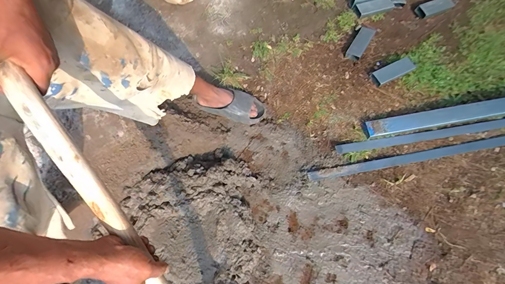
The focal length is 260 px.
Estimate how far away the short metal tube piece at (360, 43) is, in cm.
105.1
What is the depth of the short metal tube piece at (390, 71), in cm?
97.6
